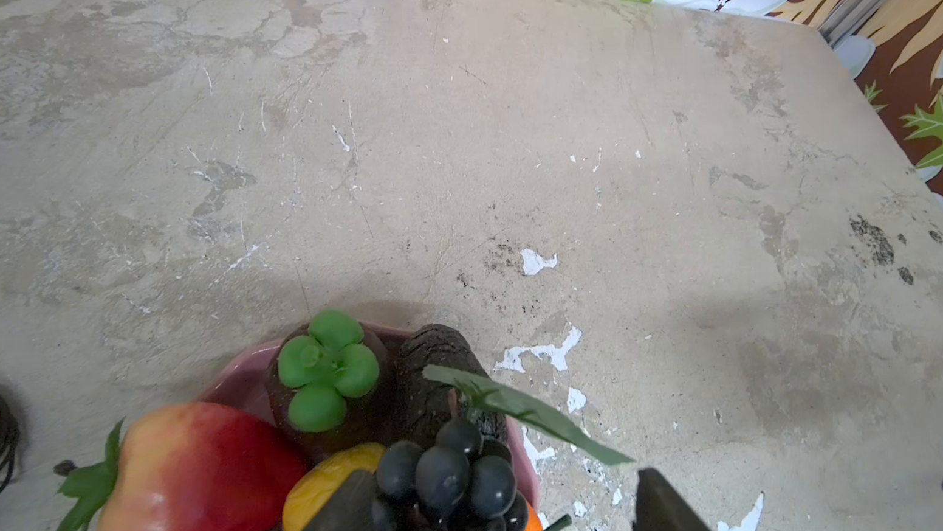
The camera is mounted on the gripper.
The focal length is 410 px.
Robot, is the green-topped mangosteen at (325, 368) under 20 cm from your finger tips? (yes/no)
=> Yes
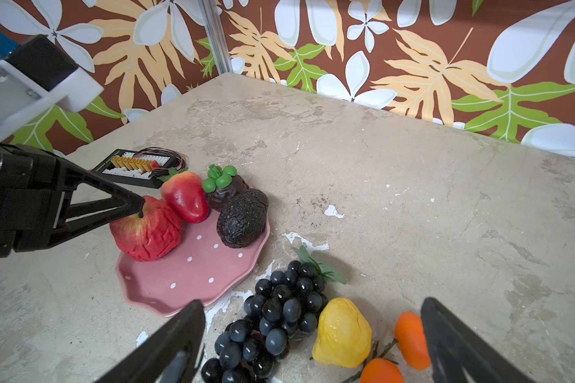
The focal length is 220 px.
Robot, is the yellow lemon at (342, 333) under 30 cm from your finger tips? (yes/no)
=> Yes
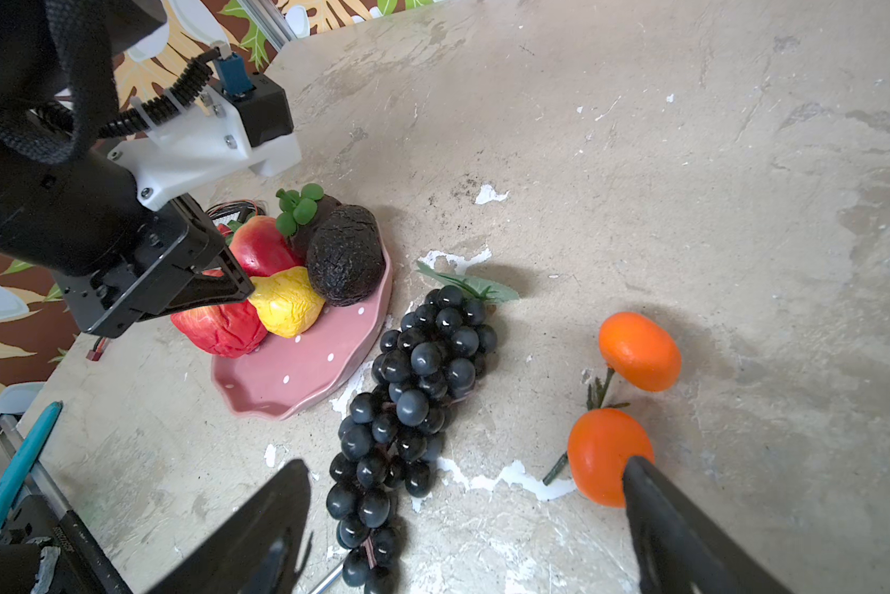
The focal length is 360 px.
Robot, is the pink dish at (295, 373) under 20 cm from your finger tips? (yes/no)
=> No
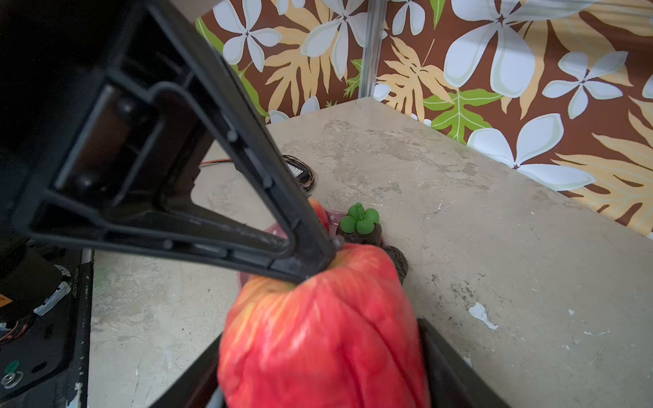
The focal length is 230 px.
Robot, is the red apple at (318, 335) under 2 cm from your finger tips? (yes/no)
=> No
